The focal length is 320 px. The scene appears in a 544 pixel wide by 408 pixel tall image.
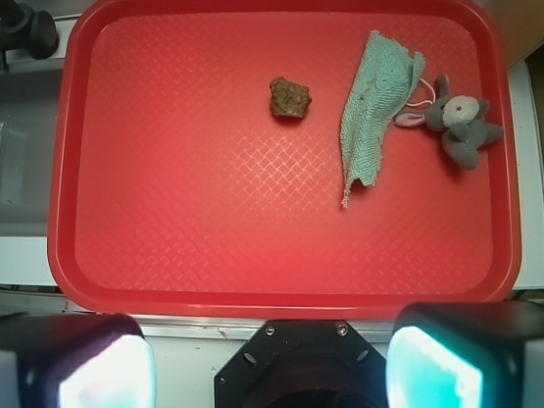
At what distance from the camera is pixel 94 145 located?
0.285m

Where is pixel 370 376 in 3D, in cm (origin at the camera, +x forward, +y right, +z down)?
(24.3, 7.7, 13.3)

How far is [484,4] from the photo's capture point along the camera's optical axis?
288 millimetres

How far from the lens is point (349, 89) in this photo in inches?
11.56

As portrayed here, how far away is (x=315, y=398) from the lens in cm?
18.7

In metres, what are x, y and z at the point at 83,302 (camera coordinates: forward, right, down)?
(0.259, -0.159, 0.083)

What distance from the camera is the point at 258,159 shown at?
28.7 centimetres

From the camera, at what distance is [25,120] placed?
0.999 feet

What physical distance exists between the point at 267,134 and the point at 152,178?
0.109m

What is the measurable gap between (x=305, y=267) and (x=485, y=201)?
16.9cm

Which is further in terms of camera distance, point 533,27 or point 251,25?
point 251,25

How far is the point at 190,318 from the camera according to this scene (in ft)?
0.887

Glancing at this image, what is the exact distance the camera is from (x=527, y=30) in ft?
0.807

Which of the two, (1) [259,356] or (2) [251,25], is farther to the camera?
(2) [251,25]

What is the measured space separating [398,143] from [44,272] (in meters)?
0.347

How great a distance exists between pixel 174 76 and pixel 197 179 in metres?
0.100

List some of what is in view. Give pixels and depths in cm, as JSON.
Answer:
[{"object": "red tray", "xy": [256, 282], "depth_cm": 27.2}, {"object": "grey sink", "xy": [5, 165], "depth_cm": 30.0}, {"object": "small grey-and-white plush toy", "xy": [459, 127], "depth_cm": 25.4}, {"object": "blue cloth", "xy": [376, 105], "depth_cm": 26.6}]
